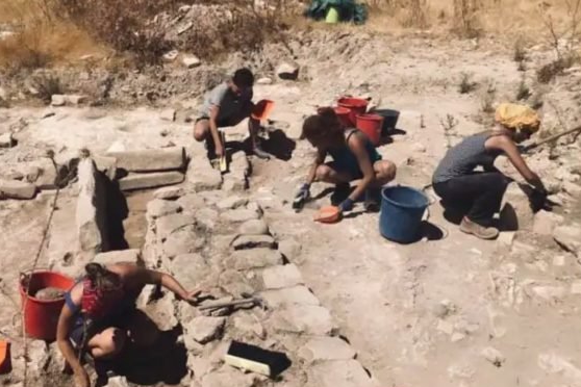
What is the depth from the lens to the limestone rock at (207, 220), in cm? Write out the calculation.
Edges: (208, 207), (208, 230)
Real span across the view ~ 19.0 cm
Span in pixels = 230 - 207 = 23 px
Focal length ~ 640 px
Distance from the camera = focal length * real span / span in pixels = 640 * 19.0 / 23 = 528.7 cm
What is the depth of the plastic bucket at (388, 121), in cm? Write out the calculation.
Edges: (387, 108), (387, 135)
Real span across the view ~ 30.9 cm
Span in pixels = 135 - 108 = 27 px
Distance from the camera = focal length * real span / span in pixels = 640 * 30.9 / 27 = 732.4 cm
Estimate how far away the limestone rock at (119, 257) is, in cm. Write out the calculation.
Edges: (93, 257), (140, 255)
Real span across the view ~ 36.5 cm
Span in pixels = sqrt((140 - 93)**2 + (257 - 255)**2) = 47 px
Distance from the camera = focal length * real span / span in pixels = 640 * 36.5 / 47 = 497.0 cm
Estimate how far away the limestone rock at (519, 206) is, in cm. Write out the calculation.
Edges: (516, 181), (516, 231)
Real span across the view ~ 41.4 cm
Span in pixels = 231 - 181 = 50 px
Distance from the camera = focal length * real span / span in pixels = 640 * 41.4 / 50 = 529.9 cm
